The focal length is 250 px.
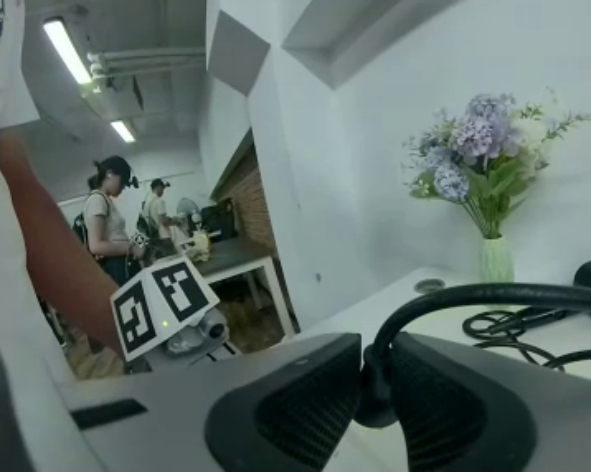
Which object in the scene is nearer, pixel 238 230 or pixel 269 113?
pixel 269 113

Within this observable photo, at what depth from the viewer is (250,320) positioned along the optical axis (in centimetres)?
269.7

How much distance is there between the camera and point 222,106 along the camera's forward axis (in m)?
2.005

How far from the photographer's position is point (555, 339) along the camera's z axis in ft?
0.648

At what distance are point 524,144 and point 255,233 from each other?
99.56 inches

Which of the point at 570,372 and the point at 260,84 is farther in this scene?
the point at 260,84

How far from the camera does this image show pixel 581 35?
0.422ft

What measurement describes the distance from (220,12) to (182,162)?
12.536ft

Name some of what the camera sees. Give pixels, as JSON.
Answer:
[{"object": "black cord", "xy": [515, 301]}]

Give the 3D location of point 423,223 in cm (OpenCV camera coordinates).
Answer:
(31.0, -2.7, 55.5)

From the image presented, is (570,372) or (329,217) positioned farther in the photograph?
(329,217)

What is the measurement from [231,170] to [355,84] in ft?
7.174

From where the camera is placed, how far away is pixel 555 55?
0.587ft

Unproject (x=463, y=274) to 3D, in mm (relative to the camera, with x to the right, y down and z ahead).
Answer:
(364, 97, 468)

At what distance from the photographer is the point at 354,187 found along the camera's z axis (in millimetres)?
798

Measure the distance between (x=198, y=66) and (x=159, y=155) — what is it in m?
1.650

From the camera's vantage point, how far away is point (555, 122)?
17.8 cm

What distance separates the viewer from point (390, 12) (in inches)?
17.77
